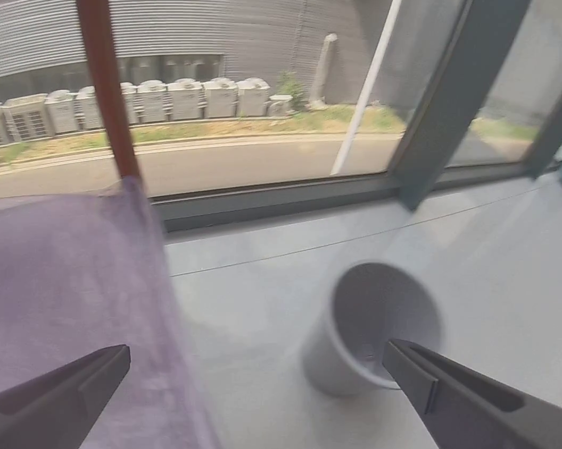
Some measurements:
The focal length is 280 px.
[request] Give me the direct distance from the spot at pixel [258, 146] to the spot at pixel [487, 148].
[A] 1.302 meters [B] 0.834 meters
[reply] A
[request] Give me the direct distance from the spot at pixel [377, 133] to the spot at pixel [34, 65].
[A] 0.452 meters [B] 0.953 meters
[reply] B
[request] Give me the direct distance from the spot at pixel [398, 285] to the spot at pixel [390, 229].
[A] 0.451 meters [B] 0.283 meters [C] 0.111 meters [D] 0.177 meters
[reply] A
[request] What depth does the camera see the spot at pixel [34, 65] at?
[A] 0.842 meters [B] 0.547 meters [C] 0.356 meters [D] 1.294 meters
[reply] C
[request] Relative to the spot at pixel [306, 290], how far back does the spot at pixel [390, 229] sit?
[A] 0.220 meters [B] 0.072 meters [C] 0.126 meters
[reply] A
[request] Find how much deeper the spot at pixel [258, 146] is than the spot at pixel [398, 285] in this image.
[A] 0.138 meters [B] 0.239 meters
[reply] B
